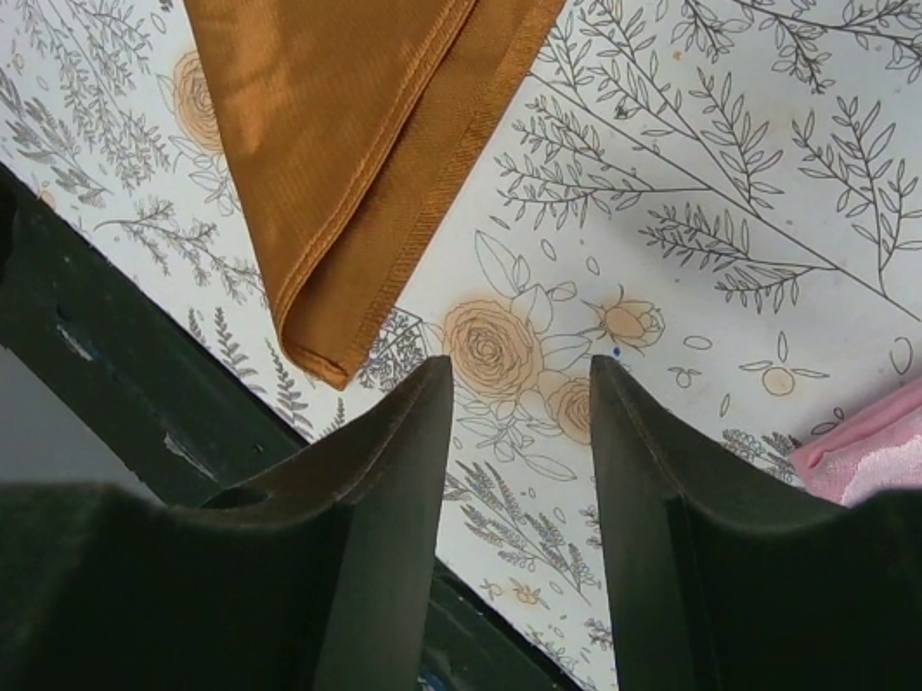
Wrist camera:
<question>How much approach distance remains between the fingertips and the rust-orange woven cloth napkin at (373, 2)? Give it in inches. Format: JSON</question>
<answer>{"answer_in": 4.8}</answer>
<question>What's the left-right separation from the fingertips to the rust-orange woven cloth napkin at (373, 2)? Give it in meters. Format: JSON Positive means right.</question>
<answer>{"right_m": -0.047}</answer>
